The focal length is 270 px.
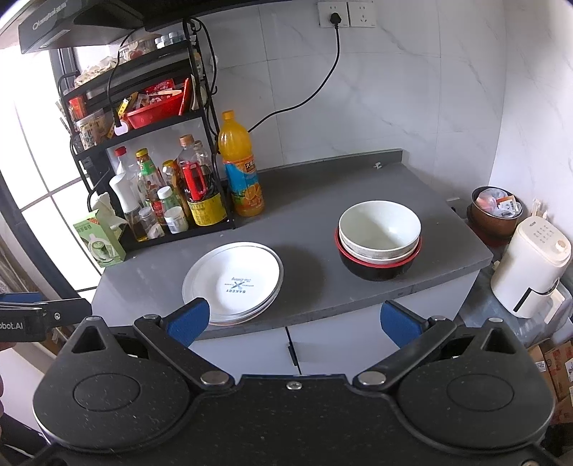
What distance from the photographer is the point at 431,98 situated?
2.470 feet

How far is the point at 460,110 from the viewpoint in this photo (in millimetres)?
791

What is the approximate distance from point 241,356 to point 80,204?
0.829 meters

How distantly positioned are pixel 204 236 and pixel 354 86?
0.627 meters

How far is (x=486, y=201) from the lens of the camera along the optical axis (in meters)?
0.848

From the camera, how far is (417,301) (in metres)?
0.539

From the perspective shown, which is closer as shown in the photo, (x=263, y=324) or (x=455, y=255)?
(x=263, y=324)

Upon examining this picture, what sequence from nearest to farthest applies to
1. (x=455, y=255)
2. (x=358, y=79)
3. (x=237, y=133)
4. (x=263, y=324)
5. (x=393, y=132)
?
(x=263, y=324)
(x=455, y=255)
(x=237, y=133)
(x=358, y=79)
(x=393, y=132)

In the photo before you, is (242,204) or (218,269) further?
(242,204)

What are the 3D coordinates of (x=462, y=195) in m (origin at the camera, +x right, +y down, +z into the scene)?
(0.786, -0.198, 1.058)

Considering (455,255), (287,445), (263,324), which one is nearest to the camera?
(287,445)

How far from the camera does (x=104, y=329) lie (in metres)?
0.067

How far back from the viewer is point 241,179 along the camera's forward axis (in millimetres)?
652

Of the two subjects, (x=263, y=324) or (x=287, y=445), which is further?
(x=263, y=324)

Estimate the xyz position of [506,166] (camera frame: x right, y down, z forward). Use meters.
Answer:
(0.949, -0.320, 0.883)

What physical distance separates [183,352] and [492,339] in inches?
3.95

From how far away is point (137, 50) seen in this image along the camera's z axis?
438 mm

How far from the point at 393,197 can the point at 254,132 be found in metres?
0.455

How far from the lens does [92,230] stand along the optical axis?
0.565 meters

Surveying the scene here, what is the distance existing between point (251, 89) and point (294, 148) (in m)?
0.234

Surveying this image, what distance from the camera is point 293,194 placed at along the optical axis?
0.790 metres

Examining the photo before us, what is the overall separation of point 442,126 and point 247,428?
1068 millimetres

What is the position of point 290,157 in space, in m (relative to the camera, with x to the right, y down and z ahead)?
(-0.014, -0.256, 0.831)
